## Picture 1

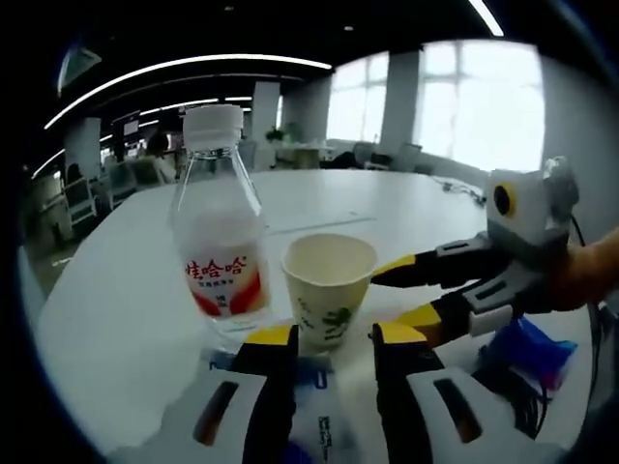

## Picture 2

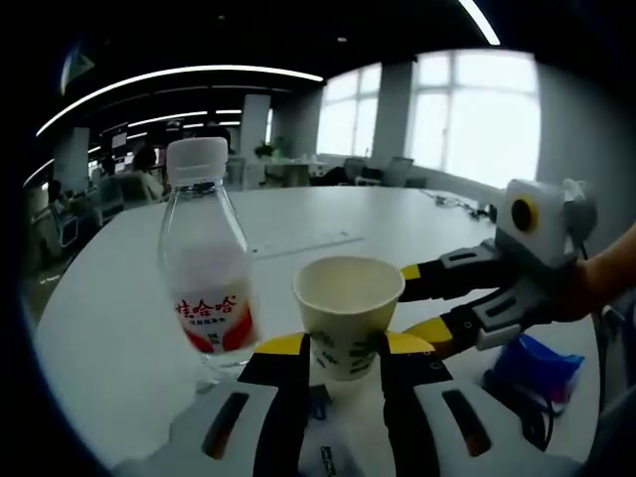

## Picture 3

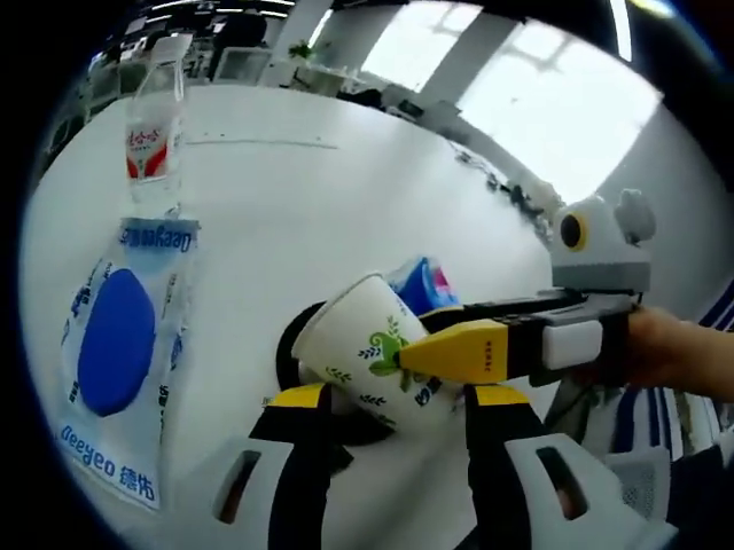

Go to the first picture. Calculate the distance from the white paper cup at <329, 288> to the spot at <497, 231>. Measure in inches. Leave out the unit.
5.9
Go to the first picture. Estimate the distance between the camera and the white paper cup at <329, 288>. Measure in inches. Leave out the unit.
4.8
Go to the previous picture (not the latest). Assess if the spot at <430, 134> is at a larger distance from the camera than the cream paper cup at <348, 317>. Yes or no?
yes
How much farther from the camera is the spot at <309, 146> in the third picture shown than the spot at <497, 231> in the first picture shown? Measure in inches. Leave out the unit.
9.6
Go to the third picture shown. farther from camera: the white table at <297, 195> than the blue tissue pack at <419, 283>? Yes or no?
yes
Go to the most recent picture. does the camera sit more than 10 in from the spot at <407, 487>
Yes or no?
no
